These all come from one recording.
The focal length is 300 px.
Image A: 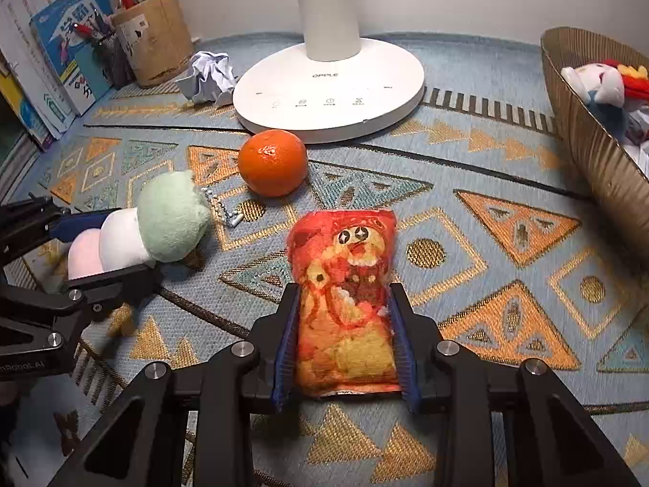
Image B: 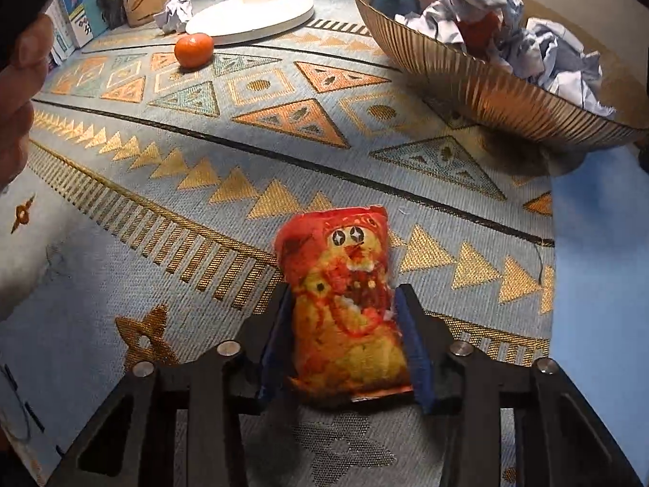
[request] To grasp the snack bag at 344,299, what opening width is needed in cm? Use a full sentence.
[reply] A grasp on the snack bag at 344,299 requires a jaw opening of about 3.8cm.
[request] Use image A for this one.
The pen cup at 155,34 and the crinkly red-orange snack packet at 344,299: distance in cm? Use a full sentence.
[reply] Taking depth into account, the pen cup at 155,34 and the crinkly red-orange snack packet at 344,299 are 37.1cm apart.
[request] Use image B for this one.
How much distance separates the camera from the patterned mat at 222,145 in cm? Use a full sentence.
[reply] Relative to the camera, the patterned mat at 222,145 sits at a depth of 17.7cm.
